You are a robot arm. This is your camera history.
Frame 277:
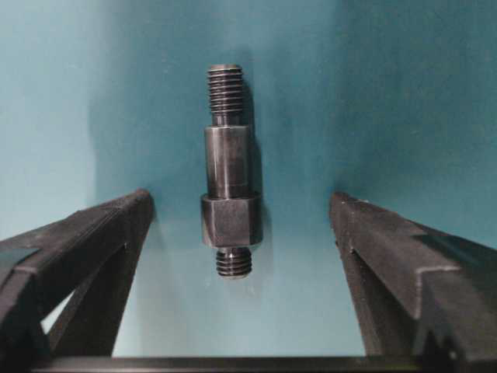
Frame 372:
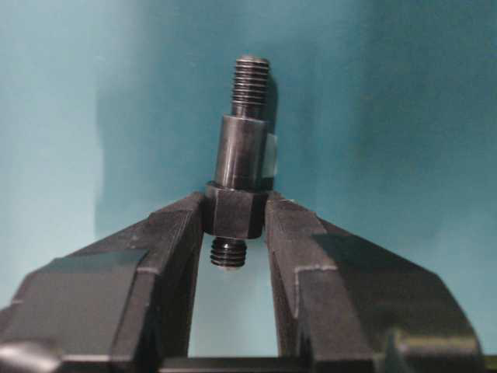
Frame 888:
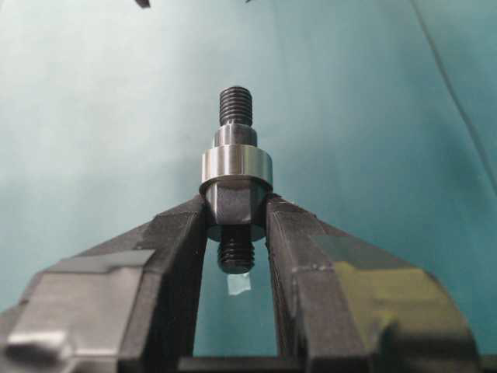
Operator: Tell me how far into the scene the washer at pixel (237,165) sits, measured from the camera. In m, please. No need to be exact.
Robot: 0.16 m
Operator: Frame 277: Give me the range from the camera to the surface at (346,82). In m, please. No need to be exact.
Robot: 0.15 m
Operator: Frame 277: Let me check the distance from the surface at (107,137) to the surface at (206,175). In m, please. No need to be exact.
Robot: 0.03 m
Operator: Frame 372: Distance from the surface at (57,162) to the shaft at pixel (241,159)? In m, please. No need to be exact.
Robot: 0.05 m
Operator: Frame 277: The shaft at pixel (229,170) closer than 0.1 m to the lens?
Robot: no
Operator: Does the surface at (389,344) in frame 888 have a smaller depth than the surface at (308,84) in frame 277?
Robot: yes
